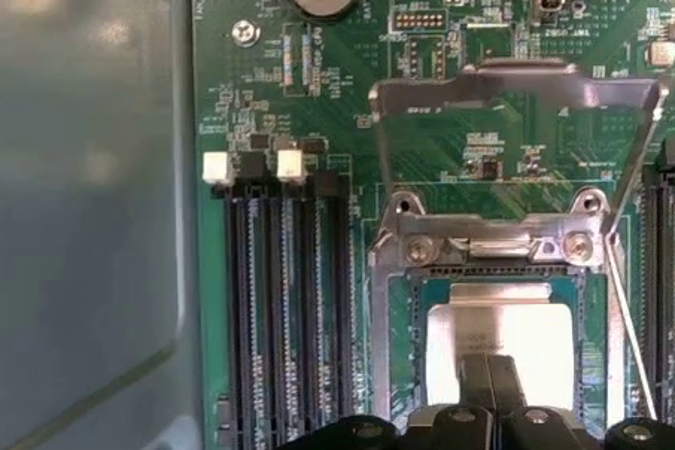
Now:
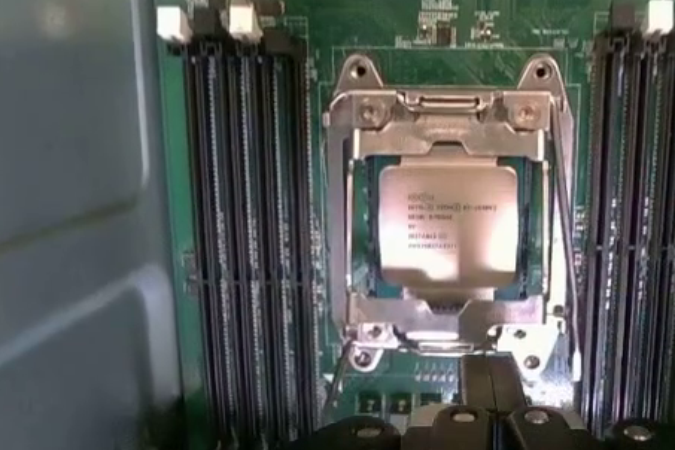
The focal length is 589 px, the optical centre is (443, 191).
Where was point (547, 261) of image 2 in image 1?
[604, 399]
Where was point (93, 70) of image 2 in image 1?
[136, 220]
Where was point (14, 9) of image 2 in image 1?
[69, 173]
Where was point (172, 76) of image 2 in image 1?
[211, 217]
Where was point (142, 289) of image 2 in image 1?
[172, 446]
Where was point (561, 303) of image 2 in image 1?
hidden
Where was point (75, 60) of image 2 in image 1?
[121, 213]
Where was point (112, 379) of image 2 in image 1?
out of view
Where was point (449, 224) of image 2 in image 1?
hidden
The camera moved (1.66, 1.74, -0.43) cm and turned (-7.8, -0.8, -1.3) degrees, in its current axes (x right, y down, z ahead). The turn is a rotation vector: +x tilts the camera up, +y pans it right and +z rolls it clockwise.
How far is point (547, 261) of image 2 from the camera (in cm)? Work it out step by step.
Match in image 1: (604, 399)
Lens distortion: small
With the camera's turn undone = (604, 399) rotated by (7.8, 0.8, 1.3) degrees = (603, 317)
Disparity in x = 603 - 547 = 56 px
Pixels from centre = 603 - 443 = 160 px
Depth = (focal length × move right - pixels from centre × move ahead) / disparity = (589 × 1.66 - 160 × (-0.43)) / 56 = (977.74 - (-68.8)) / 56 = 1046.54 / 56 = 18.7 cm
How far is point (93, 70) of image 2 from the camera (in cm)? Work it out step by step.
Match in image 1: (136, 220)
Lens distortion: small
With the camera's turn undone = (136, 220) rotated by (7.8, 0.8, 1.3) degrees = (146, 133)
Disparity in y = 133 - 70 = 63 px
Pixels from centre = 133 - 191 = -58 px
Depth = (focal length × move down - pixels from centre × move ahead) / disparity = (589 × 1.74 - (-58) × (-0.43)) / 63 = (1024.86 - 24.94) / 63 = 999.92 / 63 = 15.9 cm
